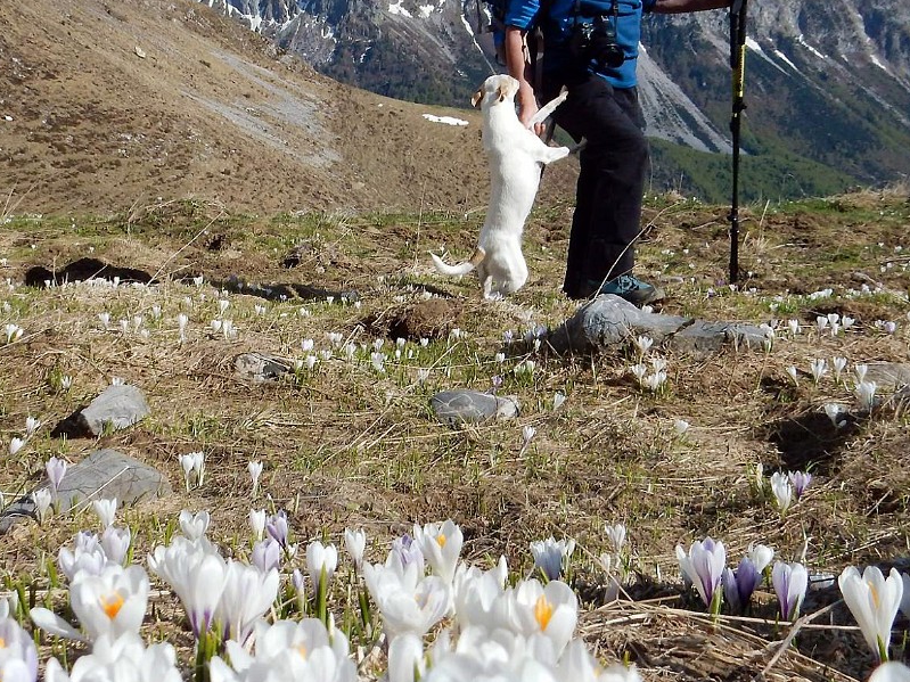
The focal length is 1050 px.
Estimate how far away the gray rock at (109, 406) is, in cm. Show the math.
Edges: (84, 427), (142, 392)
True span ~ 36.5 cm
Span in pixels = sqrt((142 - 84)**2 + (427 - 392)**2) = 68 px
Distance from the camera = focal length * true span / span in pixels = 1050 * 36.5 / 68 = 563.6 cm
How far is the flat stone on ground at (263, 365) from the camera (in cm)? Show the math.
Edges: (234, 361), (293, 372)
True span ~ 38.3 cm
Span in pixels = sqrt((293 - 234)**2 + (372 - 361)**2) = 60 px
Distance from the camera = focal length * true span / span in pixels = 1050 * 38.3 / 60 = 670.2 cm
